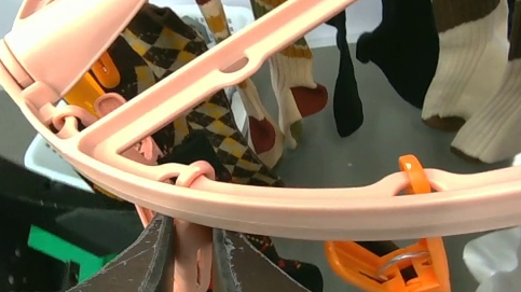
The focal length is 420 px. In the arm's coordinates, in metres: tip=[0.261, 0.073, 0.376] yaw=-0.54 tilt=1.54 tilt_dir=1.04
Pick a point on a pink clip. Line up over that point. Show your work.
Pink clip: at (195, 274)
Spot straight below the gripper: (195, 216)
Offset right in the picture ≈ -0.001 m
Offset up in the picture ≈ -0.019 m
Picture right, in the arm's axes = (cos(yaw), sin(yaw)) = (cos(-0.54), sin(-0.54)) = (0.858, -0.514)
Picture up, in the arm's axes = (-sin(yaw), cos(yaw)) = (0.514, 0.858)
Move = offset right × picture right + offset up × picture up = -0.001 × (0.858, -0.514) + (-0.019) × (0.514, 0.858) = (-0.011, -0.016) m
New position = tip + move = (0.261, 0.073) + (-0.011, -0.016) = (0.250, 0.057) m
Distance to move = √((-0.011)² + (-0.016)²) = 0.019 m
Lined up to begin with (within 0.02 m)? 0.019 < 0.02, so yes
